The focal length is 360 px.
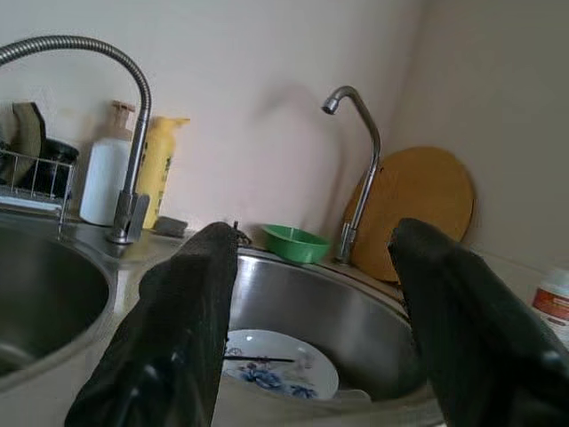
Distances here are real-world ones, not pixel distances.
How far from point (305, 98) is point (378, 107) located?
0.20 meters

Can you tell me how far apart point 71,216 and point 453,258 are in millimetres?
587

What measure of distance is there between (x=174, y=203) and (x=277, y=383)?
13.68 inches

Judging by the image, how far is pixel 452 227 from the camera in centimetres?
63.8

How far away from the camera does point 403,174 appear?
76.7 cm

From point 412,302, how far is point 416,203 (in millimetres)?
669

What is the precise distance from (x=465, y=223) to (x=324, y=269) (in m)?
0.26

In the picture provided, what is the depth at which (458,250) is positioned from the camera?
0.07 metres

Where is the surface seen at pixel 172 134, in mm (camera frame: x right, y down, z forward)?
(-187, -122, 594)

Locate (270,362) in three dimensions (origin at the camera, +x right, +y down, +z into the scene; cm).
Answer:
(-2.3, 24.0, 56.4)

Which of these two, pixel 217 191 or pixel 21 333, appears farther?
pixel 217 191

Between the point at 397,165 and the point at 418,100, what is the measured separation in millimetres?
162

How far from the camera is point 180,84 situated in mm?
616

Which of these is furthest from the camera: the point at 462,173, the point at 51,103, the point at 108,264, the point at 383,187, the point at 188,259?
the point at 383,187

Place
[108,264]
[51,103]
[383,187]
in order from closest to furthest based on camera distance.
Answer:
[108,264] → [51,103] → [383,187]

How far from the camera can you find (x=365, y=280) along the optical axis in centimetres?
67.4

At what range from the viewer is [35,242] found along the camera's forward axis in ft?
1.52

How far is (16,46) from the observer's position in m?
0.36

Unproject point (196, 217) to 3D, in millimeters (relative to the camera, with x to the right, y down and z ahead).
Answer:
(-167, 16, 674)

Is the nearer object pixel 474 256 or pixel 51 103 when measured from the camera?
pixel 474 256

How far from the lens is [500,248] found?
57.6 cm

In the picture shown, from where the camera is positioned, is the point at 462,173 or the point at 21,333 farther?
the point at 462,173

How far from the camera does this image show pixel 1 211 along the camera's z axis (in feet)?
1.60
